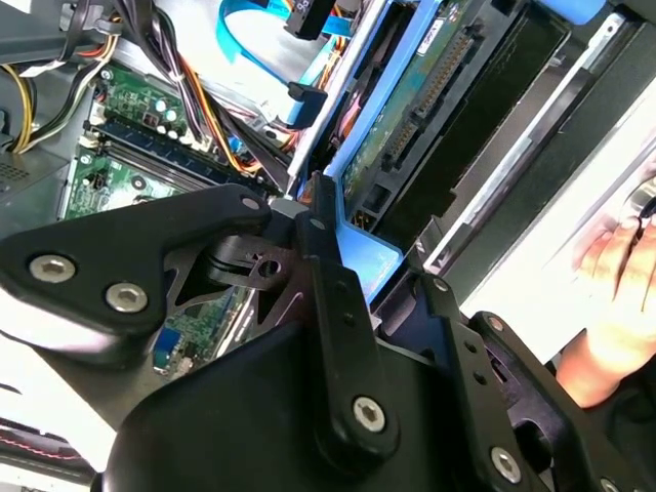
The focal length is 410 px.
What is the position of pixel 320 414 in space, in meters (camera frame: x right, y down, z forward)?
(-0.001, 0.027, 0.063)

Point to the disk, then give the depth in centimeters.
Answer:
(425, 97), 12.9 centimeters

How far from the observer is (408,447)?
0.07m

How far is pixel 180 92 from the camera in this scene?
0.25m

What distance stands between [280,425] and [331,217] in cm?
7.1

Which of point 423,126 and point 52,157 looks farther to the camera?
point 52,157

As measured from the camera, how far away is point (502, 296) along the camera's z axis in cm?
41.5

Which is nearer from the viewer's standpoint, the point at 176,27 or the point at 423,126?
the point at 423,126

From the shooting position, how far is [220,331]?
1.257 ft

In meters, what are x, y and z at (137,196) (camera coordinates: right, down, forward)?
(-0.160, -0.040, 0.342)

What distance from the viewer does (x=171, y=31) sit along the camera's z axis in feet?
0.77

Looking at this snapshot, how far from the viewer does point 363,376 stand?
0.225 ft

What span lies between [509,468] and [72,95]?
13.91 inches

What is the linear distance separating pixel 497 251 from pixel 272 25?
23.0cm

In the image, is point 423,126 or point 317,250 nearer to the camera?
point 317,250

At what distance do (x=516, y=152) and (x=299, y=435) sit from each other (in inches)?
6.07

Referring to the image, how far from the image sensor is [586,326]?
0.43m

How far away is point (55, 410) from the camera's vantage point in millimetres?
63
